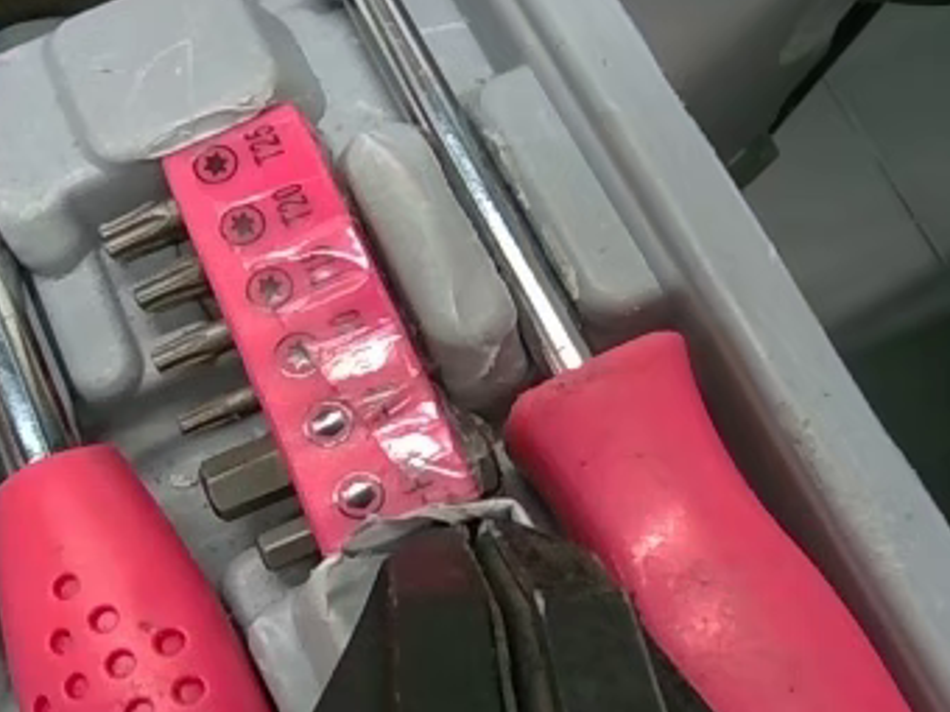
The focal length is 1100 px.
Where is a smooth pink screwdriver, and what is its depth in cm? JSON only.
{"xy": [739, 584], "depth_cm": 9.4}
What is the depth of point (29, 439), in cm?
10.8
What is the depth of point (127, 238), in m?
0.113
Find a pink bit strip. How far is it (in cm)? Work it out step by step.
Pixel: (305, 325)
Edges: (240, 356), (390, 293)
Size in pixels = sqrt((390 - 240)^2 + (356 - 293)^2) = 163 px
Actual size ≈ 1.6 cm
Distance from the camera = focal length * actual size / size in pixels = 1100 * 1.6 / 163 = 10.8 cm
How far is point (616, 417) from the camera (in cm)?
10.1
